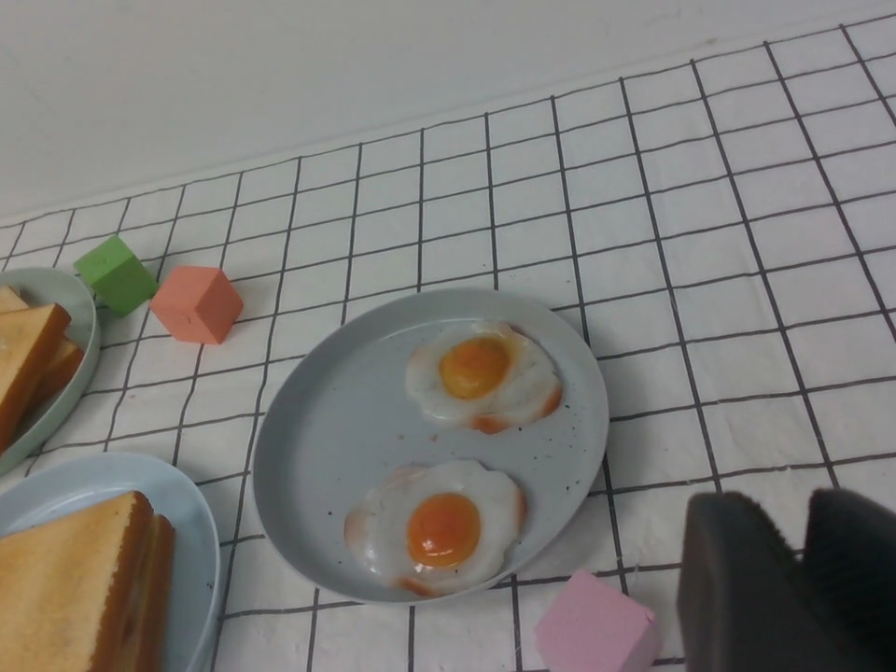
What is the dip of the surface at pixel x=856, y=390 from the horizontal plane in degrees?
0

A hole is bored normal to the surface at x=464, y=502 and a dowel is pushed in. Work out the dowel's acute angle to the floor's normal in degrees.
11

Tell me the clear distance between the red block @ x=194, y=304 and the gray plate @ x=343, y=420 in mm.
81

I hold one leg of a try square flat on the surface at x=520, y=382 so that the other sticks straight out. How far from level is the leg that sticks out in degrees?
87

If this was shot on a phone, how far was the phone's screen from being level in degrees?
43

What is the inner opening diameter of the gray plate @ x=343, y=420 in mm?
170

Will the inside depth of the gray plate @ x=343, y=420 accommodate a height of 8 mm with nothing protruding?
yes

